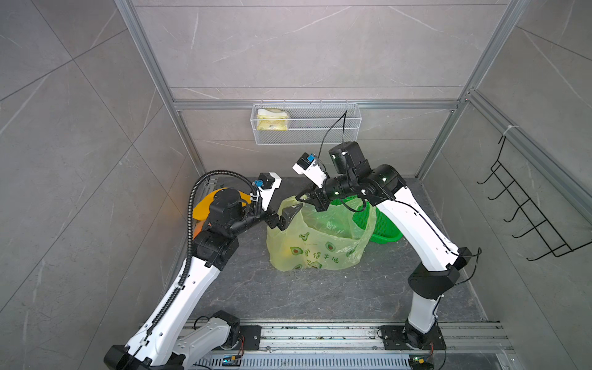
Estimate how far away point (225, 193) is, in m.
0.489
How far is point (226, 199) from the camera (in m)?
0.479
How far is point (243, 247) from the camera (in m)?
0.975
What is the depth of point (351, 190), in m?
0.493
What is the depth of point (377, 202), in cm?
48.1
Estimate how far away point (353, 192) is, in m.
0.541
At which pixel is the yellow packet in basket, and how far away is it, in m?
(266, 121), 0.882 m
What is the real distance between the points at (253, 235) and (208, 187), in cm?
42.5
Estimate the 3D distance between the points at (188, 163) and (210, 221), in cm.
73.9
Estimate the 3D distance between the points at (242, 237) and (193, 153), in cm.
49.3
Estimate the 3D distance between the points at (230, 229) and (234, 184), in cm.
75.9
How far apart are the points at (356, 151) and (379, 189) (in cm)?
10.2
